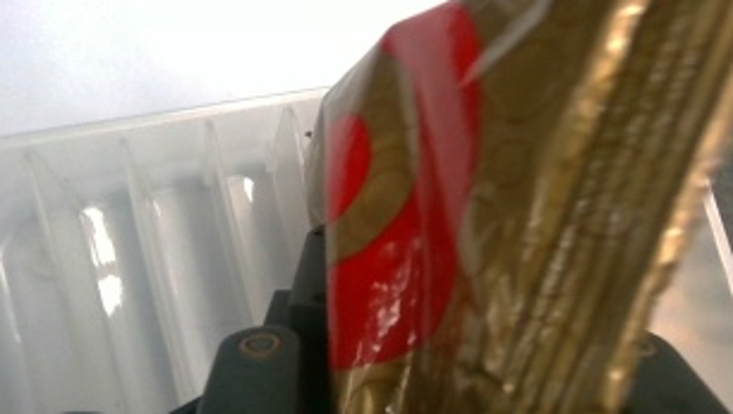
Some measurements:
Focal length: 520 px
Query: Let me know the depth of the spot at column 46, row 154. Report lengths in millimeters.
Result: 150 millimeters
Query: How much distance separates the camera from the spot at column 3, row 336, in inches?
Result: 7.1 inches
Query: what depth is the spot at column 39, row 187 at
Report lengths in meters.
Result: 0.169 meters
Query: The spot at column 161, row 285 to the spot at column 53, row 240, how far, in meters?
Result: 0.041 meters
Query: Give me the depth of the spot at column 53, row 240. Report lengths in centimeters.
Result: 18.7 centimeters
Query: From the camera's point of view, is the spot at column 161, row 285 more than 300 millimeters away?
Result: No
